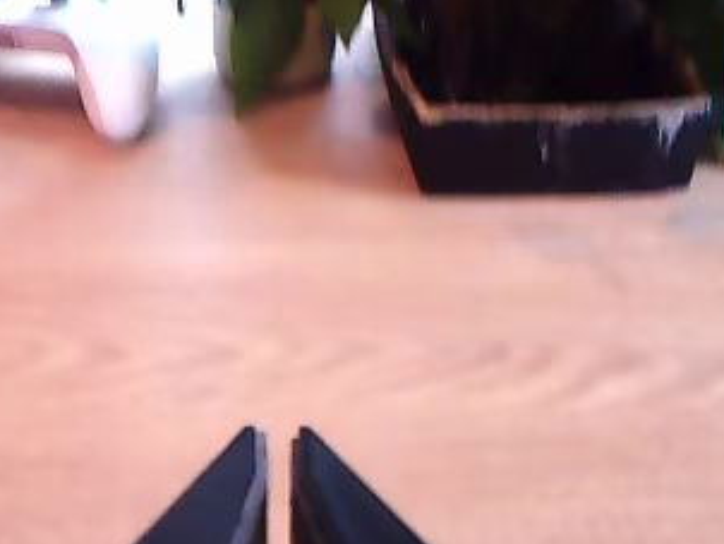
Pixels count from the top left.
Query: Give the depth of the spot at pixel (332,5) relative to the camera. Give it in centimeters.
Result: 50.8 cm
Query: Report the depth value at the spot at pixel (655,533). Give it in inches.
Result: 12.3 in
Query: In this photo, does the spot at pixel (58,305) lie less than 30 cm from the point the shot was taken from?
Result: no
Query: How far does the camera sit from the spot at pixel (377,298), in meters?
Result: 0.398 m
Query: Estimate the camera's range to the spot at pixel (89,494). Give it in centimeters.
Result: 31.2 cm
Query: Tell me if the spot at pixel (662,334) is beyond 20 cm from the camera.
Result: yes
